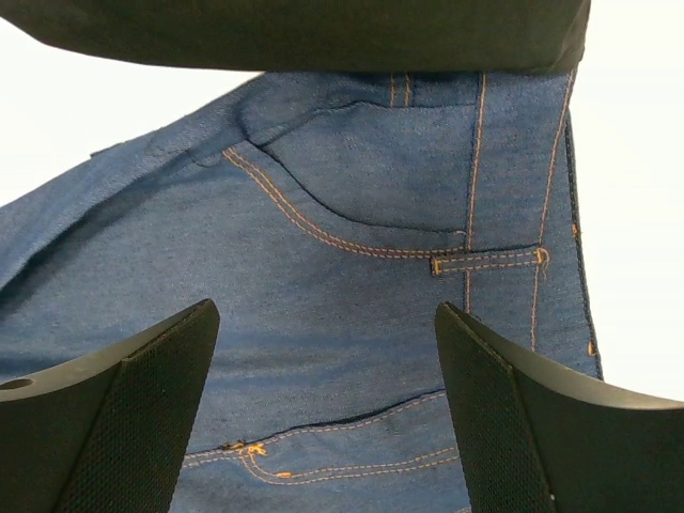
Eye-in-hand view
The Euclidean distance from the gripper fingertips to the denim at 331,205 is ten centimetres.
